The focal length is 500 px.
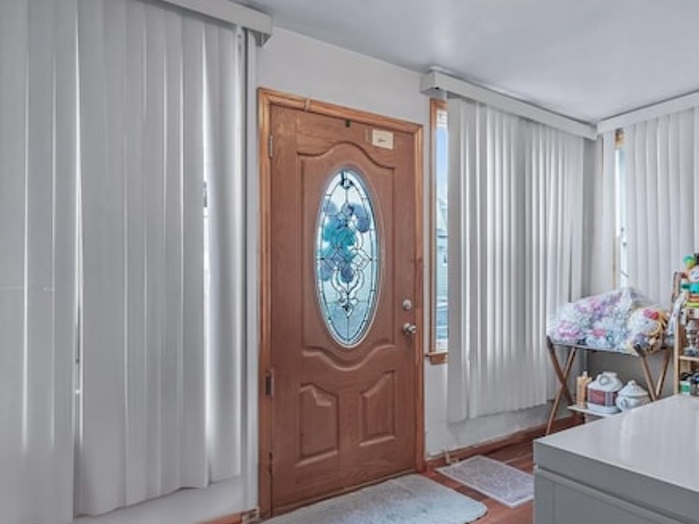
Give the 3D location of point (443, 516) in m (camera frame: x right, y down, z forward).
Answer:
(0.46, 1.24, 2.38)

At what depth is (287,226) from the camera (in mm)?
2526

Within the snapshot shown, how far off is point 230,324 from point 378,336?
2.86 ft

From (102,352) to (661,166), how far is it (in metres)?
3.56

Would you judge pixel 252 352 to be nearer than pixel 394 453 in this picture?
Yes

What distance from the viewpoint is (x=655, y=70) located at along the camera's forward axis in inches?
114

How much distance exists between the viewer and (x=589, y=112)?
3595 mm

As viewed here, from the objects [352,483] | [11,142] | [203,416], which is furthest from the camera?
[352,483]

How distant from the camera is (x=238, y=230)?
7.66 feet

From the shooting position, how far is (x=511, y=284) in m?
3.32

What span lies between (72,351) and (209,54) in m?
1.36

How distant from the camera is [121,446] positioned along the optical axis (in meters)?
2.03

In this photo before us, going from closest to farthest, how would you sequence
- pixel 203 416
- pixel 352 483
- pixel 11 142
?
1. pixel 11 142
2. pixel 203 416
3. pixel 352 483

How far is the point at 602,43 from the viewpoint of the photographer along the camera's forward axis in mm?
2572

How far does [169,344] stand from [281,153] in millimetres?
1043

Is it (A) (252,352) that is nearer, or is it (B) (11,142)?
(B) (11,142)

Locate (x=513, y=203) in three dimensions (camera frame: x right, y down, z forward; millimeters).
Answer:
(1110, -393, 3340)

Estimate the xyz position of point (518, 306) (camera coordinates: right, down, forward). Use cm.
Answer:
(116, 31, 336)

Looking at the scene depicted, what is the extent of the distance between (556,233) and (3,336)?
3.26 m

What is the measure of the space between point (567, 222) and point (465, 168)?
1093 mm

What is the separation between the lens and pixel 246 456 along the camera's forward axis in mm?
2372

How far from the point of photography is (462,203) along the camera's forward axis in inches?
121

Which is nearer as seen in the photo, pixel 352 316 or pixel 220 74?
pixel 220 74
